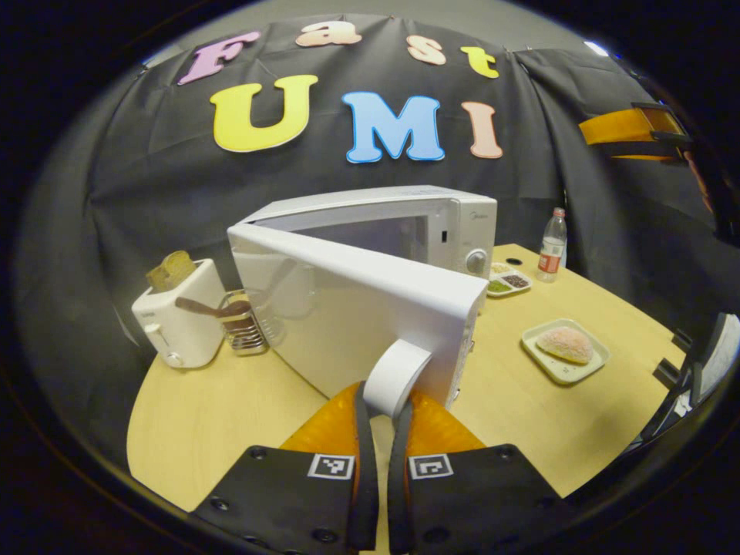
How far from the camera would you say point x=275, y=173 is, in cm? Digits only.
60.7
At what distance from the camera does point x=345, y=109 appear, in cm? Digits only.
60.2
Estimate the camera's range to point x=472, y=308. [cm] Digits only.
10.2
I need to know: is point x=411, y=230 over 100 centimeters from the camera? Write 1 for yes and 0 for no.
0
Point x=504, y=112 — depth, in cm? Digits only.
69.8
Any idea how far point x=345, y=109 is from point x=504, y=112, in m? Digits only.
0.676
